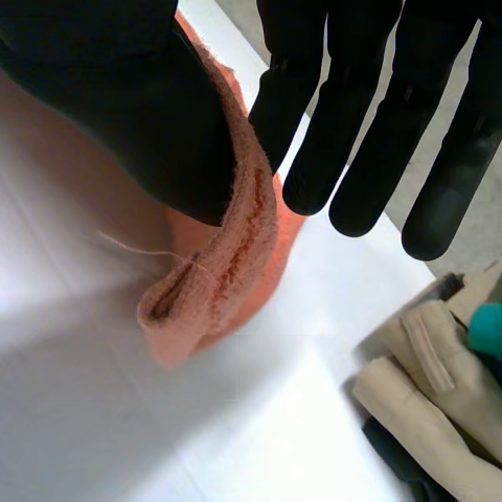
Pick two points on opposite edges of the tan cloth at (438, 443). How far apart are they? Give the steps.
Real size ≈ 3.0 cm
Endpoints: (420, 464), (454, 428)
Size in the image = √((454 - 420)² + (464 - 428)²) = 50 px
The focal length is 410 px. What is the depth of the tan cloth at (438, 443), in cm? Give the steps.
Depth = focal length × real size / size in the image = 410 × 3.0 / 50 = 24.6 cm
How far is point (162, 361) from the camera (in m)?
0.197
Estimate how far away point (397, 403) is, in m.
0.263
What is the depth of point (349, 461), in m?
0.247
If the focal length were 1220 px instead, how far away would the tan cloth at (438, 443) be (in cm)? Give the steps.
Depth = focal length × real size / size in the image = 1220 × 3.0 / 50 = 73.2 cm
